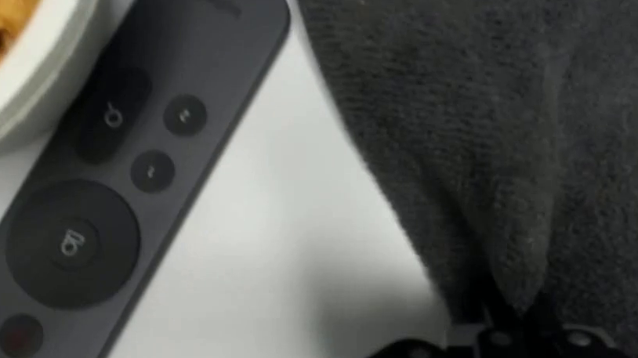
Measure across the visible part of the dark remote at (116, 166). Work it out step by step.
True size ≈ 4.7 cm
Opposite edges: (55, 132), (190, 209)
Apparent size = √((190 − 55)² + (209 − 132)²) = 155 px
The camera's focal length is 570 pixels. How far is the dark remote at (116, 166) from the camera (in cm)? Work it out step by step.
Depth = focal length × true size ÷ apparent size = 570 × 4.7 ÷ 155 = 17.3 cm
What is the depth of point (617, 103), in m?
0.179
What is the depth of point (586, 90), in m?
0.177
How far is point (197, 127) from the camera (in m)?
0.175
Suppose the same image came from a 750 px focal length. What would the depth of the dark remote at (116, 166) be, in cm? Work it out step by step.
Depth = focal length × true size ÷ apparent size = 750 × 4.7 ÷ 155 = 22.7 cm
